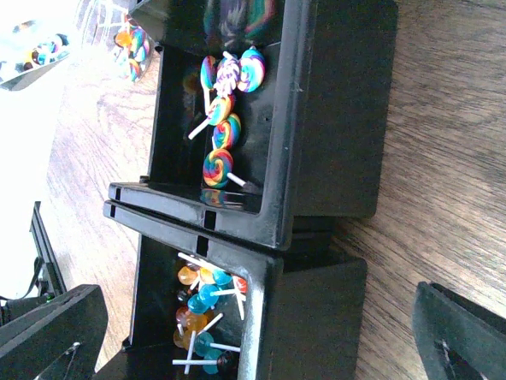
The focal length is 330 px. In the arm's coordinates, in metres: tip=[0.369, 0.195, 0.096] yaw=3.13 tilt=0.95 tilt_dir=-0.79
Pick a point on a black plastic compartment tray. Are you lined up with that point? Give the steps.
Black plastic compartment tray: at (299, 341)
Spot straight below the gripper: (269, 301)
Offset right in the image ~ -0.012 m (measured parallel to the ground, though from here the point appears right of the landing spot)
Offset up in the image ~ -0.019 m
Image right, in the arm's axes = (cos(yaw), sin(yaw)) = (cos(3.13), sin(3.13)) = (-1.000, 0.012)
Image up, in the arm's axes = (-sin(yaw), cos(yaw)) = (-0.012, -1.000)
Move = offset right * image right + offset up * image up = -0.012 * (-1.000, 0.012) + (-0.019) * (-0.012, -1.000) = (0.012, 0.019) m
New position = tip + move = (0.369, 0.195) + (0.012, 0.019) = (0.381, 0.214) m
Length of the move = sqrt(0.012**2 + 0.019**2) = 0.022 m
Lined up (within 0.02 m)? 0.022 >= 0.02, so no
